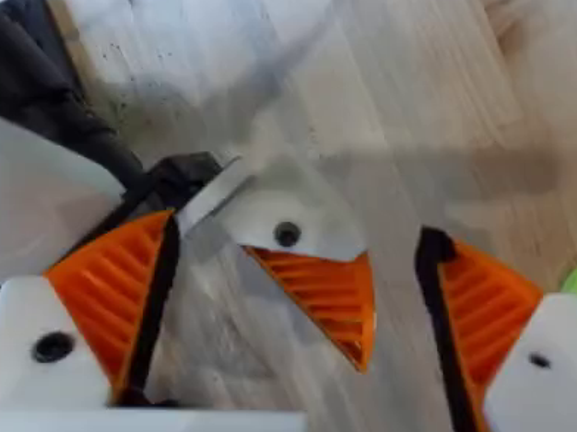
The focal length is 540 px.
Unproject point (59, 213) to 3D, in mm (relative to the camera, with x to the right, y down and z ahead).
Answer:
(-82, -1, 192)

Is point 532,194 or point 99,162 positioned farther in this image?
point 532,194

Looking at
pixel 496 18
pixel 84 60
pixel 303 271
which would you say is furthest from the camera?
pixel 84 60

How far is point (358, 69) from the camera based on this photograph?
1.235ft

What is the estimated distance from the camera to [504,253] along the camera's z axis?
14.77 inches

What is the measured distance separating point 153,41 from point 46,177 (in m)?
0.244

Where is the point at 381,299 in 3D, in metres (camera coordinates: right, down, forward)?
(0.068, 0.061, 0.392)

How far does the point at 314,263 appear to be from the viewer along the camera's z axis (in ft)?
0.729

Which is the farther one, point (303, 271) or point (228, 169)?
point (303, 271)

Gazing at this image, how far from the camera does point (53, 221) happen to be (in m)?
0.193

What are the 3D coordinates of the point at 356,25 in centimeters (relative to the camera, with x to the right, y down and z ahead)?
(4.8, -13.3, 37.3)

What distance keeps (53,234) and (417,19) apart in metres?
0.282

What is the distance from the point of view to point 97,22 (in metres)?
0.401

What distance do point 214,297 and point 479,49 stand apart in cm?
26.0

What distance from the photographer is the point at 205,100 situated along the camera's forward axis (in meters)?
0.395

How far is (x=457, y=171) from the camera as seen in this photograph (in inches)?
14.73

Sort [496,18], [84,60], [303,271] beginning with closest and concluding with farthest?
1. [303,271]
2. [496,18]
3. [84,60]

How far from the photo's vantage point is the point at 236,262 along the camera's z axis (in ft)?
1.331

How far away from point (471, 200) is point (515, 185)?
0.101ft

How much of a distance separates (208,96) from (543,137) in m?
0.237

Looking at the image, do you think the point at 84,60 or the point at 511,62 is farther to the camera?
the point at 84,60

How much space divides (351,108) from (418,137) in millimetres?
52

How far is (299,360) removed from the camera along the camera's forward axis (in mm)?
407
